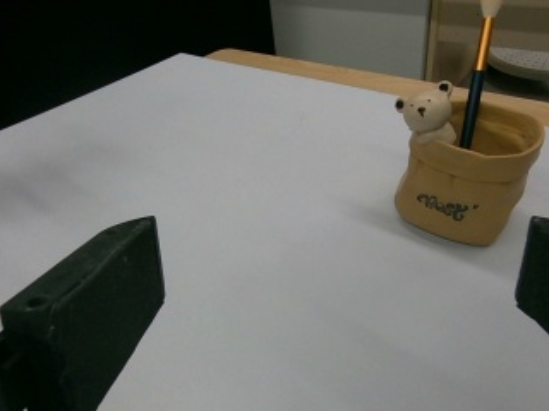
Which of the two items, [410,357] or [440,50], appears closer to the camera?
[410,357]

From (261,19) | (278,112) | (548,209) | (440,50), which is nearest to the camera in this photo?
(548,209)

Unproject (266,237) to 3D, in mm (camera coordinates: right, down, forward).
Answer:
(-5, 24, 289)

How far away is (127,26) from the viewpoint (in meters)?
1.378

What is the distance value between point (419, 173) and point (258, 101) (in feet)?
0.954

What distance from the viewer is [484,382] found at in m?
0.181

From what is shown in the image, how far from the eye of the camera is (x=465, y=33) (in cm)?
129.6

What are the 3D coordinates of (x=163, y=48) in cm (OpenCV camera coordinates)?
(-43.2, -62.0, 150.5)

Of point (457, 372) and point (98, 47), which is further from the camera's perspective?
point (98, 47)

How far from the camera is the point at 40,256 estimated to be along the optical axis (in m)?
0.316

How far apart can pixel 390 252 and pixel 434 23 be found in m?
1.392

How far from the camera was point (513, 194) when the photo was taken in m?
0.219

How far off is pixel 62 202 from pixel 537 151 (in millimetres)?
392

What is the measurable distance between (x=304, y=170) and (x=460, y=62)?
169.8cm

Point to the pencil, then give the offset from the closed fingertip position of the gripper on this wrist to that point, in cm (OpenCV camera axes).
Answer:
(479, 72), offset (10.7, -8.8, 10.6)

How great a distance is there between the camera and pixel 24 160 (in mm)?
450

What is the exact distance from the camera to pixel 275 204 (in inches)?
12.52

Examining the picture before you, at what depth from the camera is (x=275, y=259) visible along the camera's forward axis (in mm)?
271
